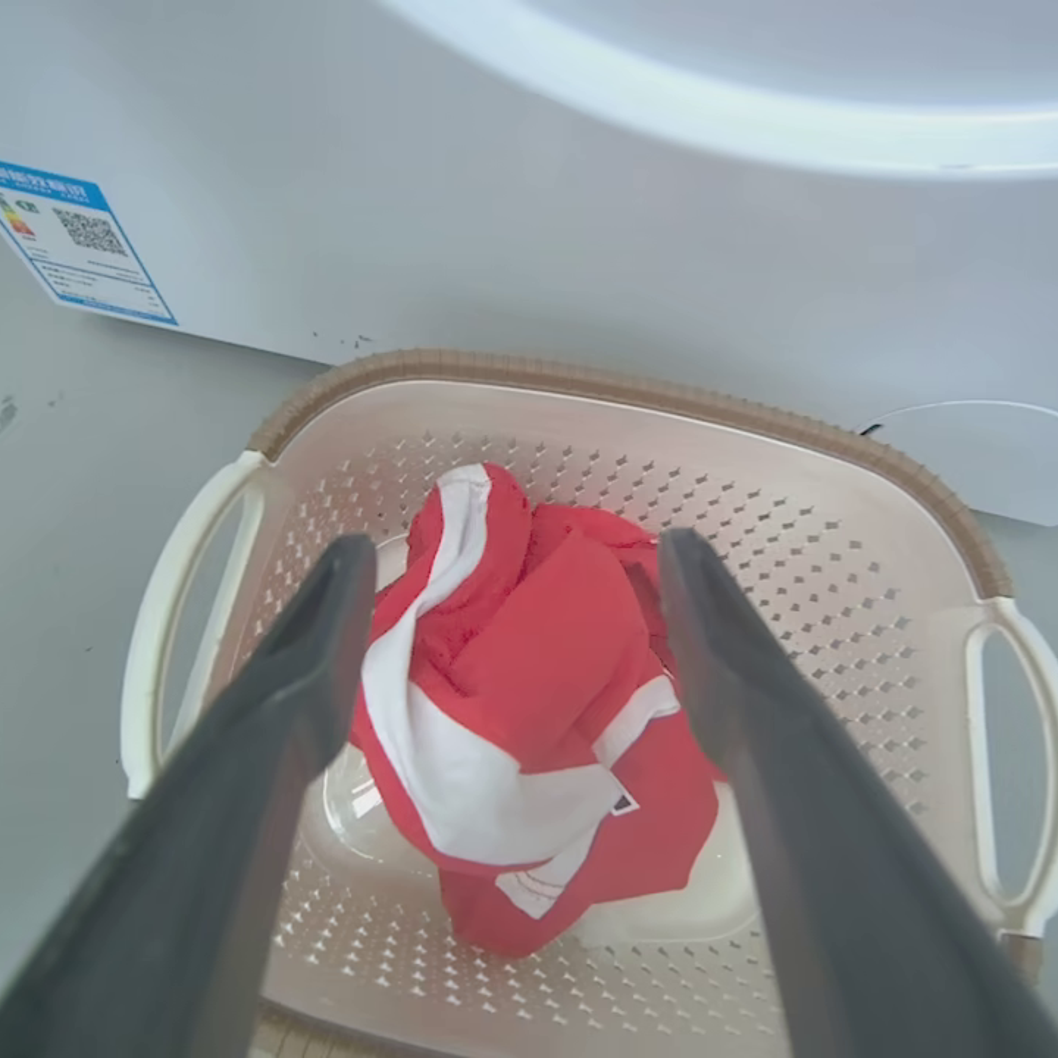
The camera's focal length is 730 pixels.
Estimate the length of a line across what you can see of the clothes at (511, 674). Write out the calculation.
Real span ≈ 18.7 cm
Edges: (456, 469), (577, 919)
Span in the image = √((577 − 456)² + (919 − 469)²) = 466 px
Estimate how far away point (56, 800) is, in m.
0.35
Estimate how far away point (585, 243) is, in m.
0.28
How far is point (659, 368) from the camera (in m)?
0.35
